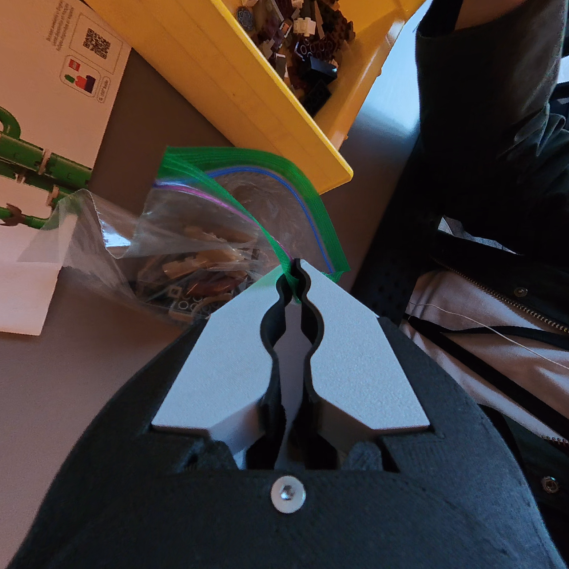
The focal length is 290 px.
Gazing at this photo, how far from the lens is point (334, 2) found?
0.885ft

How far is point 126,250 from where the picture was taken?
162 mm

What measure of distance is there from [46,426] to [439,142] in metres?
0.426

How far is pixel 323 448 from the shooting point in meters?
0.325

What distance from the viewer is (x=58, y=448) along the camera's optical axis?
19.8 cm

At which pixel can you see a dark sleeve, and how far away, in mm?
[496, 92], 245 mm

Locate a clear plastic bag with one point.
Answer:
[189,243]

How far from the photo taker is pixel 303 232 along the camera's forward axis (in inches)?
5.84

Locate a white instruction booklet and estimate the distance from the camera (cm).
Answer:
(4, 130), 16.8 cm

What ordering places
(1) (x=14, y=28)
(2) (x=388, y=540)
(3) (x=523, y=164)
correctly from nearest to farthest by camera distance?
(2) (x=388, y=540)
(1) (x=14, y=28)
(3) (x=523, y=164)

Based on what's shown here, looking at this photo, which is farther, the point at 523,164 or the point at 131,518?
the point at 523,164

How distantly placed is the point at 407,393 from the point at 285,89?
5.98 inches

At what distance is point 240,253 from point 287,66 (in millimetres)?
208

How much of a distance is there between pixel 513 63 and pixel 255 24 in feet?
0.669

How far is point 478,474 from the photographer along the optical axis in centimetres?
5.4

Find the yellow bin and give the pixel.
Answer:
[212,66]

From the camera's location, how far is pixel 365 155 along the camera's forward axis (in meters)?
0.335

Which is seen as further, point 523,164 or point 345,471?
point 523,164

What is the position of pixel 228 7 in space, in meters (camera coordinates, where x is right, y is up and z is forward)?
(-0.041, 0.209, 0.228)

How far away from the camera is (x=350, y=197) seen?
1.077 feet

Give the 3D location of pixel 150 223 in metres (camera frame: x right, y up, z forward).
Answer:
(-0.061, 0.028, 0.139)
